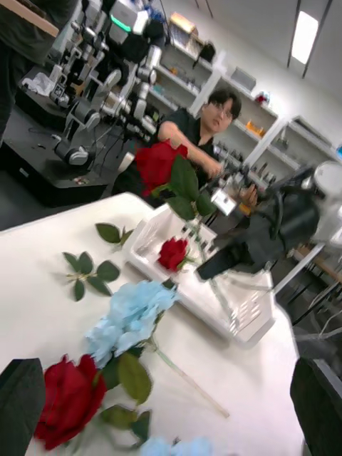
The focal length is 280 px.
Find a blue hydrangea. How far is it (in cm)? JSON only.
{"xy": [132, 314], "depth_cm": 36.7}
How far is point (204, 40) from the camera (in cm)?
551.8
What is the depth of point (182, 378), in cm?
47.5
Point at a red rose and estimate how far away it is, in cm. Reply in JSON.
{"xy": [171, 254], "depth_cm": 70.8}
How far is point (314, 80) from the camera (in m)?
4.988
